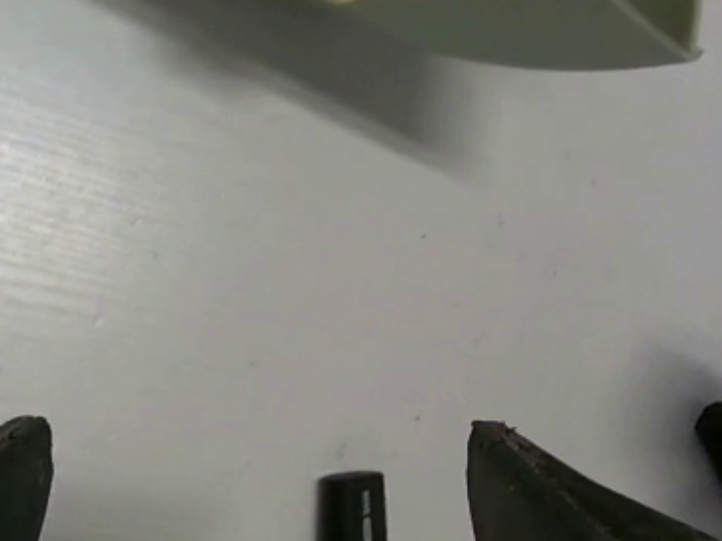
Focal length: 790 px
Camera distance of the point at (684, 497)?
Close to 42.4 centimetres.
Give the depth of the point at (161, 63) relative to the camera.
Looks like 24.2 centimetres.
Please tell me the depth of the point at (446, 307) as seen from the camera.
Around 31.5 centimetres.
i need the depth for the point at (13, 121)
The point at (13, 121) sits about 21.1 centimetres away.
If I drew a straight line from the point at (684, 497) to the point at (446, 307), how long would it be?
Around 20.5 centimetres.
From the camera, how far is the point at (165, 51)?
24.2 centimetres.
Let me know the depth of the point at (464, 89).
I'd estimate 32.9 centimetres.
